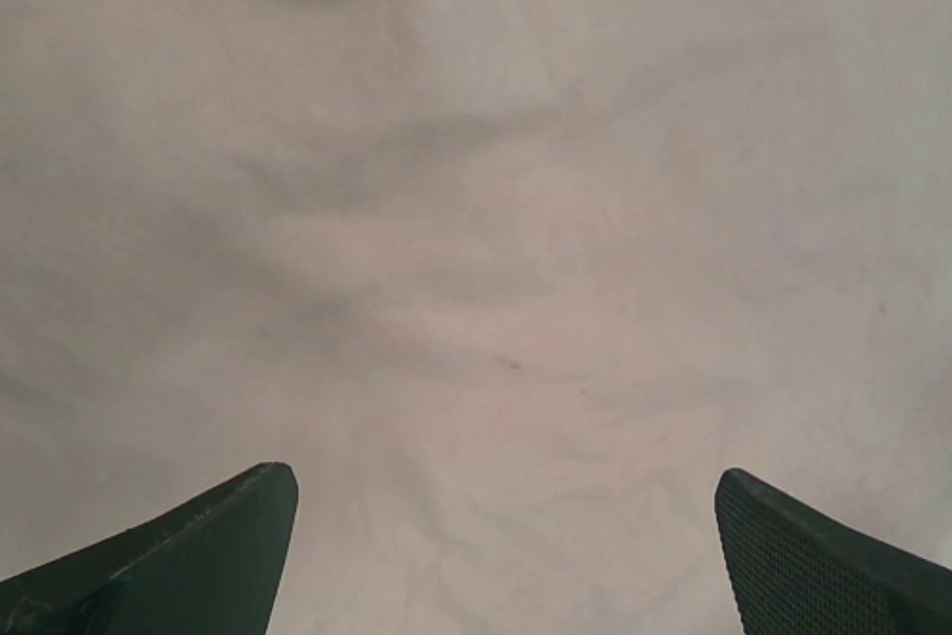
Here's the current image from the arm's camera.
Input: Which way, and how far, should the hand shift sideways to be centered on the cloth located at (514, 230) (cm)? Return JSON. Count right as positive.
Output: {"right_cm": 0.3}
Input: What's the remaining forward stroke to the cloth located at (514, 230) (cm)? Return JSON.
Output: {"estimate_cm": 9.7}
